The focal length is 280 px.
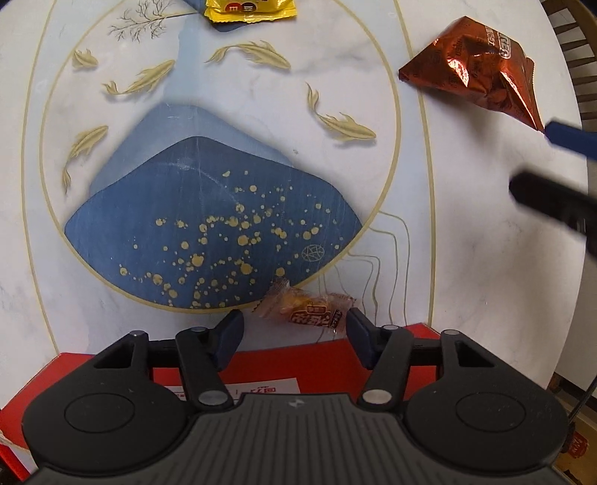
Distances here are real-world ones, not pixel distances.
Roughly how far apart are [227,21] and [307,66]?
0.200ft

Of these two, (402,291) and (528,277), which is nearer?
(402,291)

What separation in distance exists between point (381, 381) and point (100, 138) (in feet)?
0.624

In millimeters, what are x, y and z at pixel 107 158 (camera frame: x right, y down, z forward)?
(-115, -55, 136)

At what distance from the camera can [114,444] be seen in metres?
0.038

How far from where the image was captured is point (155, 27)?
0.123 meters

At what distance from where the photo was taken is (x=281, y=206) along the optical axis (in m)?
0.158

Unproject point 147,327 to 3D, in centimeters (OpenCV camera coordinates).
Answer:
(-9.6, 5.0, 15.7)

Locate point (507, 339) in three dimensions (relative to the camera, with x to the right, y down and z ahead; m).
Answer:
(0.215, 0.092, 0.211)

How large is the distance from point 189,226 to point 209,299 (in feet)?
0.147

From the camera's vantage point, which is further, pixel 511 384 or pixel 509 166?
pixel 509 166

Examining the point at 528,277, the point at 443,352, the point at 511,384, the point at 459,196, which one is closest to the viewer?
the point at 511,384

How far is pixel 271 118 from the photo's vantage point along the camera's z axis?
148 mm

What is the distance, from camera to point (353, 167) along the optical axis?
0.160 m

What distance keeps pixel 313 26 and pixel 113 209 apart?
0.172m

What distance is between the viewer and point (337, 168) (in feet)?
0.522

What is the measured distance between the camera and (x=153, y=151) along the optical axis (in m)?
0.141

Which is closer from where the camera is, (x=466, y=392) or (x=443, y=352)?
(x=466, y=392)

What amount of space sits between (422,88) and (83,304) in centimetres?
27.7

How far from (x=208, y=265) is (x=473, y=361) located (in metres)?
0.141

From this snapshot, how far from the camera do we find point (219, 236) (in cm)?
15.6

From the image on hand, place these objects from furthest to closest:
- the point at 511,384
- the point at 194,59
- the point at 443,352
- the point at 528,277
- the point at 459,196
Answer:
1. the point at 528,277
2. the point at 459,196
3. the point at 194,59
4. the point at 443,352
5. the point at 511,384

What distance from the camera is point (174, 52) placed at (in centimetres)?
13.0
